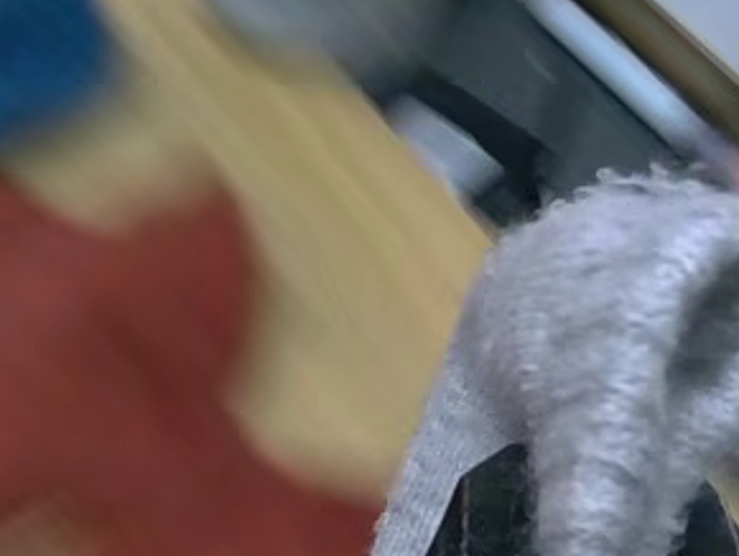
How far back from the lens is point (154, 225) (inches)? Answer in JSON.
=> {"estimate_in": 9.0}
Depth to point (691, 337), please. [inches] Answer in JSON.
=> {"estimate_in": 2.8}
If you stretched a string from point (154, 225) straight to point (635, 483), how long would it be (inches)? Answer in JSON.
=> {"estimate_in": 7.1}
How much extra distance from the camera does point (340, 371) have compared with point (635, 483) (inches)? Answer in JSON.
=> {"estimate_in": 5.8}
which is nearer, point (128, 386) or point (77, 39)
Answer in JSON.
=> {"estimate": "point (128, 386)"}
How far is point (113, 31) located from point (340, 371) (inches)? Answer in JSON.
=> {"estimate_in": 4.8}
Judging from the image, how far is point (128, 386) from point (77, 39) (inches)? Answer in JSON.
=> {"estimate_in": 4.2}
